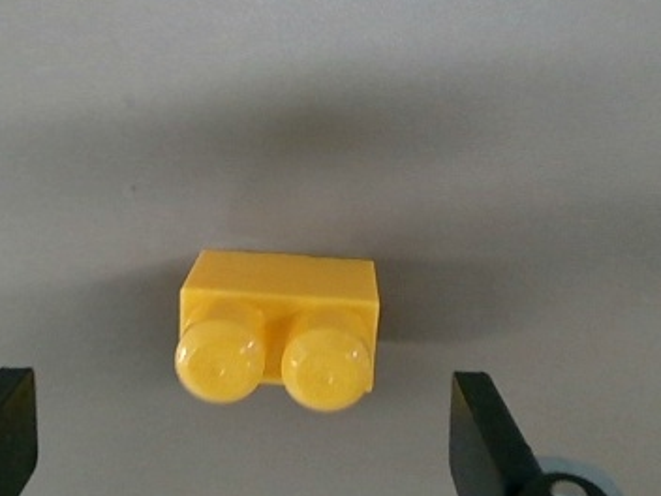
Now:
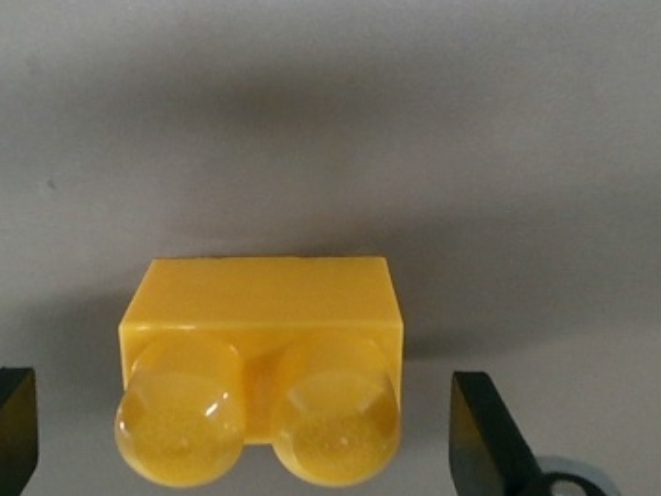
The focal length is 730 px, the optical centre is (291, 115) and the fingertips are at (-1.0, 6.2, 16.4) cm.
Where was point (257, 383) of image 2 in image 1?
[274, 337]
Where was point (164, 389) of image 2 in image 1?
[210, 333]
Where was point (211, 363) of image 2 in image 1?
[243, 319]
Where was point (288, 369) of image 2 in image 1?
[297, 326]
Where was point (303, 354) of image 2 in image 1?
[308, 318]
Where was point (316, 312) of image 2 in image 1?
[320, 291]
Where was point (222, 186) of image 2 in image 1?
[260, 197]
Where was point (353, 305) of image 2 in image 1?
[347, 289]
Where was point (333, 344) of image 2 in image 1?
[330, 314]
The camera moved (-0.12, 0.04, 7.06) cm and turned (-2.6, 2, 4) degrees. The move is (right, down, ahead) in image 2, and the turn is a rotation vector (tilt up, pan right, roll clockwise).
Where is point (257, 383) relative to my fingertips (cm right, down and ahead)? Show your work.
Same point in image 1: (274, 337)
Lens distortion: small
Without the rotation = (274, 337) rotated by (2.6, -2, -4) degrees = (263, 303)
Parallax in y = 303 - 383 = -80 px
Pixels from centre = 303 - 115 = 188 px
Depth = (focal length × move down - pixels from centre × move ahead) / parallax = (730 × 0.04 - 188 × 7.06) / (-80) = (29.2 - 1327.28) / (-80) = -1298.08 / (-80) = 16.2 cm
Right of the camera = (x - centre x) × depth / focal length = (257 - 291) × 16.2 / 730 = -0.8 cm
Down from the camera = (y - centre y) × depth / focal length = (383 - 115) × 16.2 / 730 = 5.9 cm
From the fingertips = (right, down, depth) - fingertips = (-0.8, 5.9, 16.2) - (-1.0, 6.2, 16.4) = (0.2, -0.3, -0.2) cm
Between the fingers? yes
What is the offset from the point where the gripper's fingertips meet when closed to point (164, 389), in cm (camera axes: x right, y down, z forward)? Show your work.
Same point in image 1: (210, 333)
Lens distortion: small
Without the rotation = (210, 333) rotated by (2.6, -2, -4) degrees = (199, 304)
Parallax in y = 304 - 389 = -85 px
Pixels from centre = 304 - 115 = 189 px
Depth = (focal length × move down - pixels from centre × move ahead) / parallax = (730 × 0.04 - 189 × 7.06) / (-85) = (29.2 - 1334.34) / (-85) = -1305.14 / (-85) = 15.4 cm
Right of the camera = (x - centre x) × depth / focal length = (164 - 291) × 15.4 / 730 = -2.7 cm
Down from the camera = (y - centre y) × depth / focal length = (389 - 115) × 15.4 / 730 = 5.8 cm
From the fingertips = (right, down, depth) - fingertips = (-2.7, 5.8, 15.4) - (-1.0, 6.2, 16.4) = (-1.7, -0.4, -1.0) cm
Between the fingers? yes
